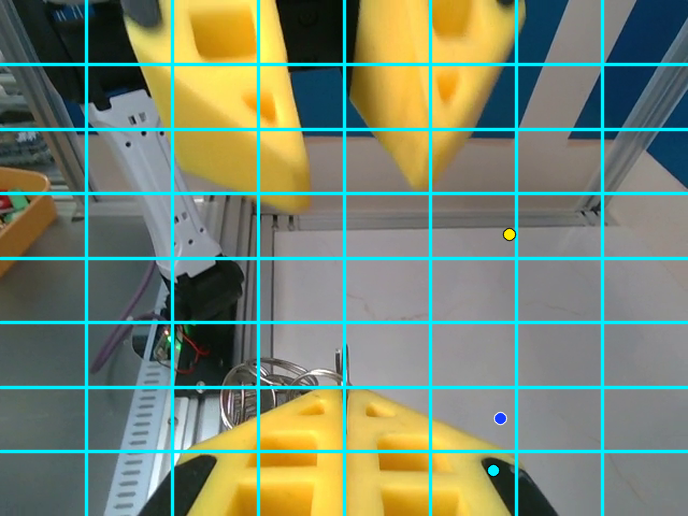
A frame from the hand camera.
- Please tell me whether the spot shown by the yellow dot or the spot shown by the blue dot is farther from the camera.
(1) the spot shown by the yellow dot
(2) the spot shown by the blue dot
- (1) the spot shown by the yellow dot
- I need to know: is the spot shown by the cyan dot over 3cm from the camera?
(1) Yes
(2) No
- (1) Yes
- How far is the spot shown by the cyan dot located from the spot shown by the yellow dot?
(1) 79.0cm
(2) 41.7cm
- (1) 79.0cm
